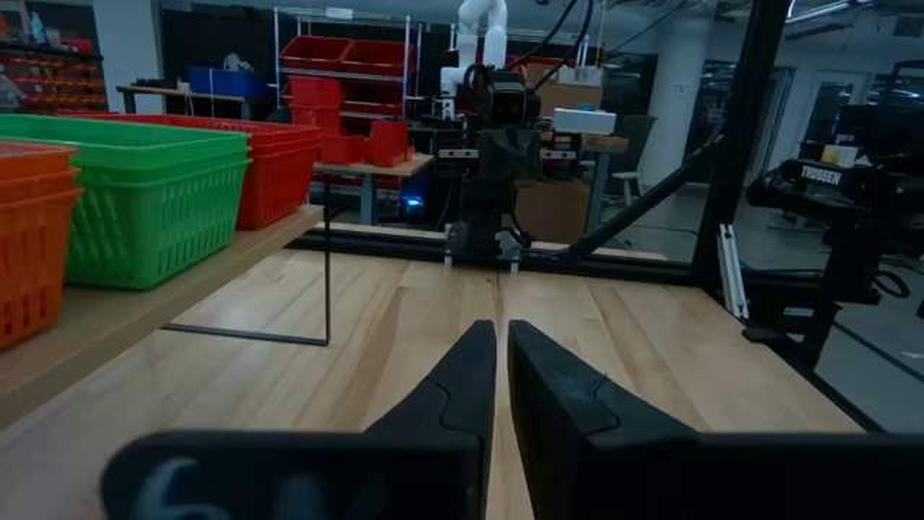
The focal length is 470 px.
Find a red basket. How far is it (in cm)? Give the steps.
Location: (312, 52)
Edges: (284, 50), (343, 55)
Size in the image = √((343 − 284)² + (55 − 50)²) = 59 px
Actual size ≈ 59.8 cm
Depth = focal length × actual size ÷ size in the image = 470 × 59.8 ÷ 59 = 476.4 cm
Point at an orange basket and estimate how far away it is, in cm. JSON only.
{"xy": [33, 217], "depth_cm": 17.3}
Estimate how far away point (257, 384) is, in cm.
43.0
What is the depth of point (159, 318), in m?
0.233
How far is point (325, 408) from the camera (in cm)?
40.6
